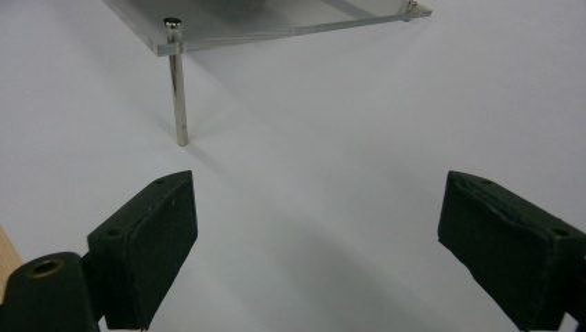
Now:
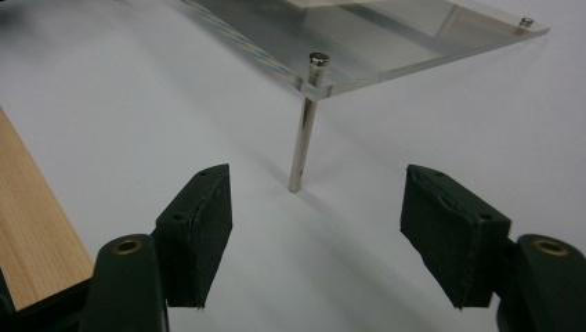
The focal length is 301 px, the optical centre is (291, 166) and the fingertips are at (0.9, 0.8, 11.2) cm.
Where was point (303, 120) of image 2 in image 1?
[172, 77]
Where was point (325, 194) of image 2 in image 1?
[213, 149]
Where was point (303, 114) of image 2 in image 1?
[172, 72]
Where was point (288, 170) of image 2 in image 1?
[174, 125]
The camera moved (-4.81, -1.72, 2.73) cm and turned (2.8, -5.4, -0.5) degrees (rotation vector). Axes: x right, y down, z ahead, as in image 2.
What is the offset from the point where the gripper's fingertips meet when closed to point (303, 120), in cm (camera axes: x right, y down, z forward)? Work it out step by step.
In image 1: (172, 77)
Lens distortion: small
Corrected for the turn = (172, 77) rotated by (-2.8, 5.4, 0.5) degrees = (206, 94)
Parallax in x = 206 − 303 = -97 px
Pixels from centre = 206 − 291 = -85 px
Depth = (focal length × move right − pixels from centre × move ahead) / parallax = (301 × (-4.81) − (-85) × 2.73) / (-97) = (-1447.81 − (-232.05)) / (-97) = -1215.76 / (-97) = 12.5 cm
Right of the camera = (x − centre x) × depth / focal length = (303 − 291) × 12.5 / 301 = 0.5 cm
Down from the camera = (y − centre y) × depth / focal length = (120 − 166) × 12.5 / 301 = -1.9 cm
Offset = (right, down, depth) − fingertips = (0.5, -1.9, 12.5) − (0.9, 0.8, 11.2) = (-0.4, -2.7, 1.3) cm
Between the fingers? no
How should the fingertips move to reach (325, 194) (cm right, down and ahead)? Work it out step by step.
In image 1: (213, 149)
Lens distortion: small
Corrected for the turn = (213, 149) rotated by (-2.8, 5.4, 0.5) degrees = (243, 163)
Parallax in x = 243 − 325 = -82 px
Pixels from centre = 243 − 291 = -48 px
Depth = (focal length × move right − pixels from centre × move ahead) / parallax = (301 × (-4.81) − (-48) × 2.73) / (-82) = (-1447.81 − (-131.04)) / (-82) = -1316.77 / (-82) = 16.1 cm
Right of the camera = (x − centre x) × depth / focal length = (325 − 291) × 16.1 / 301 = 1.8 cm
Down from the camera = (y − centre y) × depth / focal length = (194 − 166) × 16.1 / 301 = 1.5 cm
Offset = (right, down, depth) − fingertips = (1.8, 1.5, 16.1) − (0.9, 0.8, 11.2) = (0.9, 0.7, 4.9) cm
Between the fingers? no
